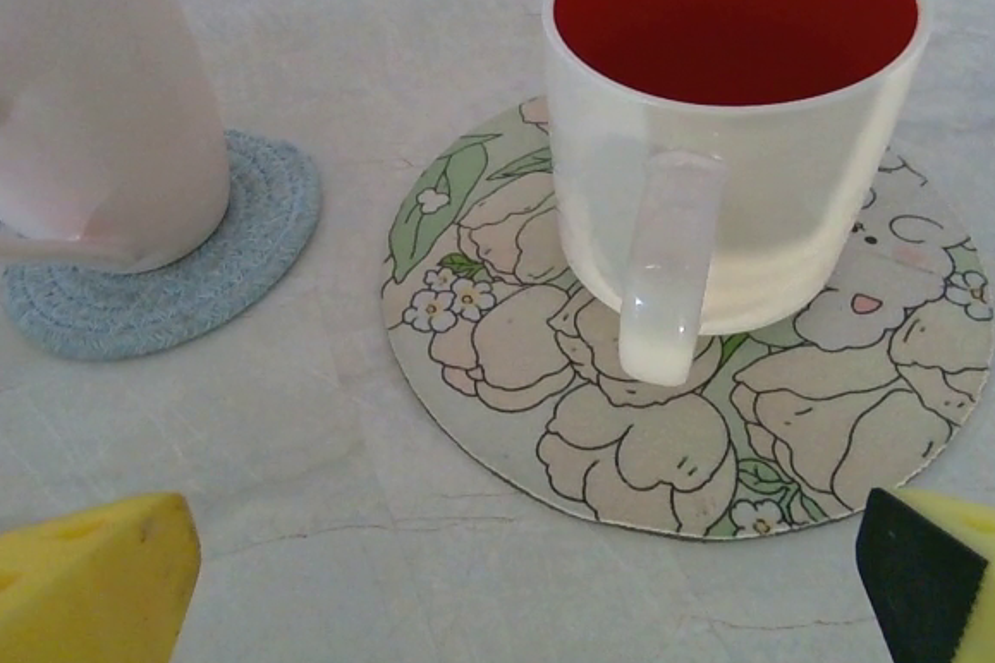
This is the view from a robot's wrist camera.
Weighing the brown coaster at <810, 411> against the cup at <734, 55>, the one closer to the hand is the brown coaster.
